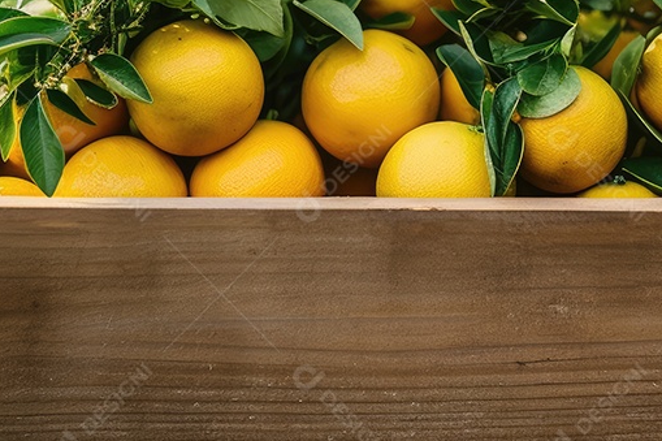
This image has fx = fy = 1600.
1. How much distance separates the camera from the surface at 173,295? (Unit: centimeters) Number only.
71.1
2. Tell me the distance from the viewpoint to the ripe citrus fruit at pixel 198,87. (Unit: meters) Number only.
0.735
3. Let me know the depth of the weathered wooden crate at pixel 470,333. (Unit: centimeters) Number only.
71.6
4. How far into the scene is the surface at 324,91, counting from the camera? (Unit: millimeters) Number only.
770
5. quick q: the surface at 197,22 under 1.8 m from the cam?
Yes.
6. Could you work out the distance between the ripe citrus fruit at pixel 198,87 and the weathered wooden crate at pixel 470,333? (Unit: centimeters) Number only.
16.7
